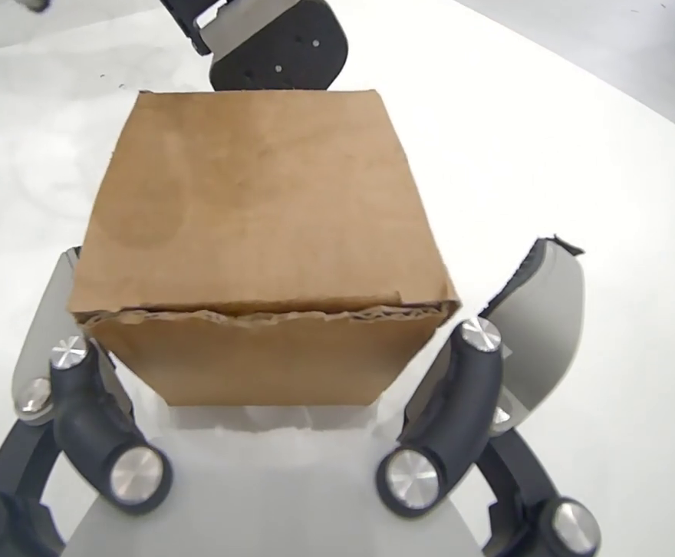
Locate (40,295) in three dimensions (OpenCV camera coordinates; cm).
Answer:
(-13.7, 1.0, 15.1)

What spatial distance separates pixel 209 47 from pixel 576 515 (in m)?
0.176

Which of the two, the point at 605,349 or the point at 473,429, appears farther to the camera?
the point at 605,349

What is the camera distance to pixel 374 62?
0.274 meters

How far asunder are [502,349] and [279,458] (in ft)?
0.299

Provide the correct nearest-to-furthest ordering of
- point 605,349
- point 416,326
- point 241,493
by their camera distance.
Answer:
point 241,493
point 416,326
point 605,349

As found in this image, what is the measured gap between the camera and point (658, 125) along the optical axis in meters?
0.271

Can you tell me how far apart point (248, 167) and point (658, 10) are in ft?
12.624

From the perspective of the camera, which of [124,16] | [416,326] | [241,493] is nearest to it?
[241,493]

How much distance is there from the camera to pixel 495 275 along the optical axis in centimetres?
18.6

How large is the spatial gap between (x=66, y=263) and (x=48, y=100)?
0.220 m

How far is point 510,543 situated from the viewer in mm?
74

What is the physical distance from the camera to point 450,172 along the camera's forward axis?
0.218m

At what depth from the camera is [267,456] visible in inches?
5.33

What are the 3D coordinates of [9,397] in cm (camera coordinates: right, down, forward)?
(-12.9, 4.8, 13.0)

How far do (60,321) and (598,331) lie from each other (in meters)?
0.207

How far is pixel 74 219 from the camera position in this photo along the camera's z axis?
173 mm

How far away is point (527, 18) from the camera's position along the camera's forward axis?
81.86 inches

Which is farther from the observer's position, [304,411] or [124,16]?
[124,16]

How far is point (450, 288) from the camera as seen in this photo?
8.0 centimetres

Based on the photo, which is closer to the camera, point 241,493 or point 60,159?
point 241,493

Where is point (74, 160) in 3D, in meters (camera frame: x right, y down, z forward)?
(-0.159, -0.069, 0.192)

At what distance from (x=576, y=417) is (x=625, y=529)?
1.50 inches
